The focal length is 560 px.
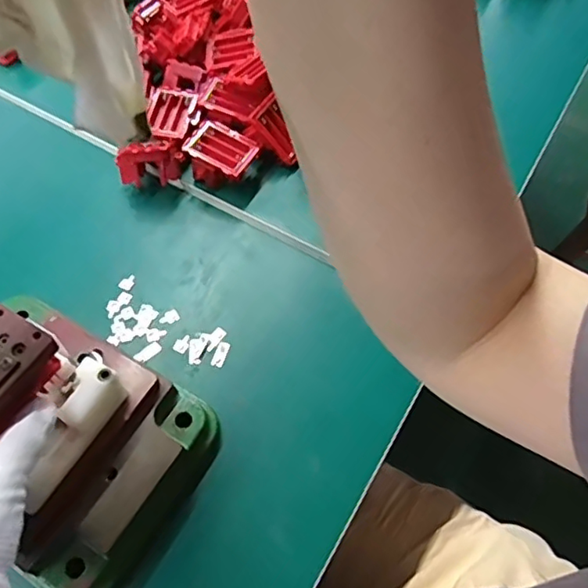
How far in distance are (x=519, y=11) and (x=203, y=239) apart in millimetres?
614

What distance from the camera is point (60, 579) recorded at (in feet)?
1.214

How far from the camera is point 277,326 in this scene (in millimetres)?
489

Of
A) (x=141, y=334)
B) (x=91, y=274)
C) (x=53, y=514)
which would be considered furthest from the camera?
(x=91, y=274)

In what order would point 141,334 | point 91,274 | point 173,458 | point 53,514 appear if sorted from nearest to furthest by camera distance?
point 53,514, point 173,458, point 141,334, point 91,274

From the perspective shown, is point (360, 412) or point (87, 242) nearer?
point (360, 412)

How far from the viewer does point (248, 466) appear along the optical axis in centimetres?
43.6

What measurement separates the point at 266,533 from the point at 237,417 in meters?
0.089

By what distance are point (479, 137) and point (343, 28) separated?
5.8 cm

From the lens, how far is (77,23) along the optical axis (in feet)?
0.529

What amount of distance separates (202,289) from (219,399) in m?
0.113

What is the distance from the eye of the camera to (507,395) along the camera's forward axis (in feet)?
0.820

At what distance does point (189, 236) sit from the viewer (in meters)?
0.562

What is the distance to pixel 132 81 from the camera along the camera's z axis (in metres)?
0.200

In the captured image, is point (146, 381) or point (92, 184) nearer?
point (146, 381)

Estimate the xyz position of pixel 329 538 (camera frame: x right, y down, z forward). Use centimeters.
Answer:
(2.6, 17.9, 41.3)

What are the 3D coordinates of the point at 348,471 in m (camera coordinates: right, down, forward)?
(0.041, 0.134, 0.425)

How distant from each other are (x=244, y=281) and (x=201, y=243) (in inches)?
2.65

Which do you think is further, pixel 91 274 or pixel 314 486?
pixel 91 274

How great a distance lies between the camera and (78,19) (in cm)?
16.0

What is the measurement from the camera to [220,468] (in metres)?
0.437

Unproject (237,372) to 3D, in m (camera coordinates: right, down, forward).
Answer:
(-0.048, 0.066, 0.475)

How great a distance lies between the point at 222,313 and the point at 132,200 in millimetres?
171
